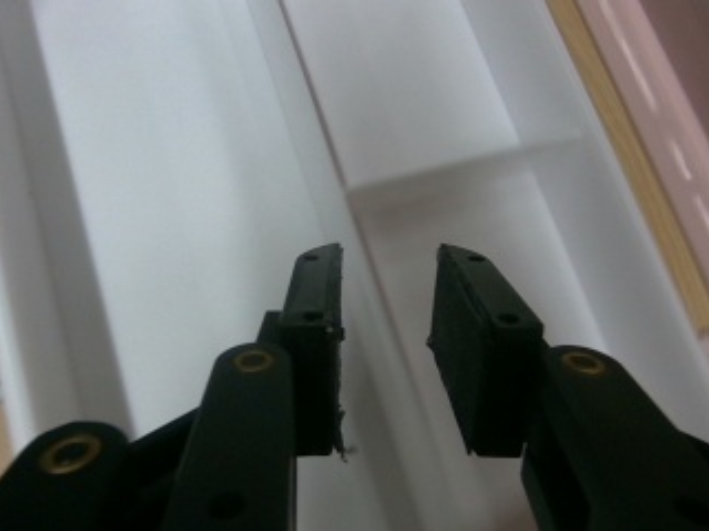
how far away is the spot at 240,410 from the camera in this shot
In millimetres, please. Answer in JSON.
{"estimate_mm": 62}

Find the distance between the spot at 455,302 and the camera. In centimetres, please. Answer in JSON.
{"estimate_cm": 8.7}

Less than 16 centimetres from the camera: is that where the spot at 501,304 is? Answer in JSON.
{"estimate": true}

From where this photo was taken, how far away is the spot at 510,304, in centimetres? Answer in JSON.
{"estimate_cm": 7.7}

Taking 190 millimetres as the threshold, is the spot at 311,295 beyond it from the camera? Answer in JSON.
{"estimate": false}

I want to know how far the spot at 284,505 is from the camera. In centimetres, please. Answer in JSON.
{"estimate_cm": 4.9}

